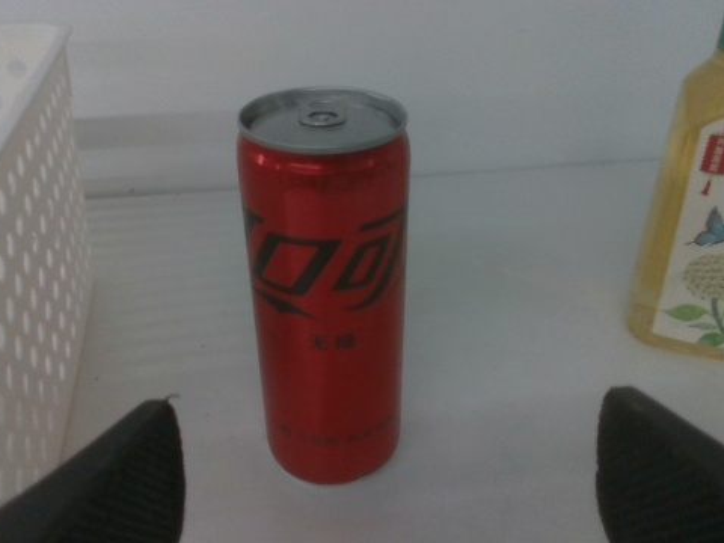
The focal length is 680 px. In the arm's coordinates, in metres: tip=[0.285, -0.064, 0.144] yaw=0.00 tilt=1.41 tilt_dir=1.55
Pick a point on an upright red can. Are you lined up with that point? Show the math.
Upright red can: pixel (326, 279)
Going straight down, the gripper lands: below the image
Error right in the image: about -0.014 m
Error up in the image: about 0.093 m
Image right, in the arm's axes = (cos(yaw), sin(yaw)) = (cos(0.00), sin(0.00)) = (1.000, 0.000)
Image up, in the arm's axes = (-sin(yaw), cos(yaw)) = (0.000, 1.000)
Move = error right * image right + error up * image up = -0.014 * (1.000, 0.000) + 0.093 * (0.000, 1.000) = (-0.014, 0.093) m
Target = tip + move = (0.285, -0.064) + (-0.014, 0.093) = (0.271, 0.029) m
Length of the move = sqrt((-0.014)^2 + 0.093^2) = 0.094 m
Lined up (within 0.02 m)? 0.094 >= 0.02, so no
